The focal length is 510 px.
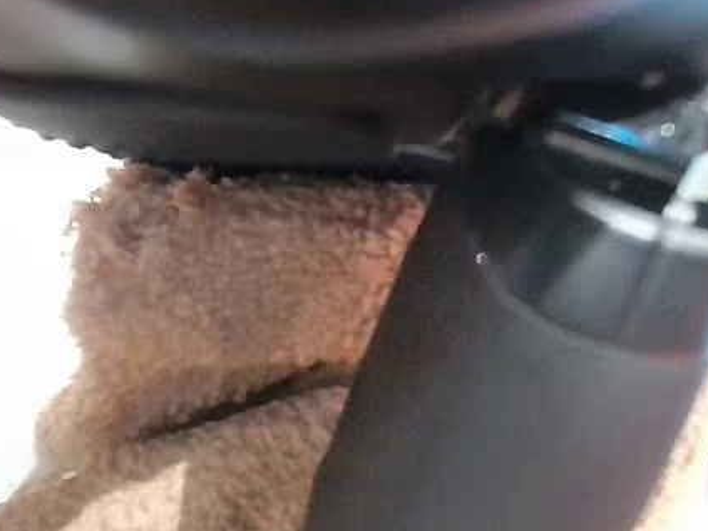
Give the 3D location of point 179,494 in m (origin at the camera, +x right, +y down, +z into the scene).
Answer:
(-0.026, 0.034, 0.072)

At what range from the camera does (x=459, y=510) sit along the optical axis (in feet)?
0.192

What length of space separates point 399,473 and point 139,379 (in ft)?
0.136

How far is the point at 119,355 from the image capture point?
73 mm

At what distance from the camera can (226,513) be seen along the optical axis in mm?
72

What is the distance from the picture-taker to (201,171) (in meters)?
0.072

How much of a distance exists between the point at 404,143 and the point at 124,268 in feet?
0.138

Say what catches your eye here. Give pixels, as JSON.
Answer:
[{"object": "cloth", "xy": [183, 454]}]

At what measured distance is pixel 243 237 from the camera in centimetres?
7.3

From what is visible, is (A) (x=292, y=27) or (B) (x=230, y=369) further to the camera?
(B) (x=230, y=369)

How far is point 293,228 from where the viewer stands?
7.4 cm

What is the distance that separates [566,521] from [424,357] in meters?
0.024

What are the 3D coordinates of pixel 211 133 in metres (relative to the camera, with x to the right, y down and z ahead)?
(-0.018, -0.016, 0.065)

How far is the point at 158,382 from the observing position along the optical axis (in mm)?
75

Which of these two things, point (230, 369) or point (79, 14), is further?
point (230, 369)

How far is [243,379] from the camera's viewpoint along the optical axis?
0.249ft
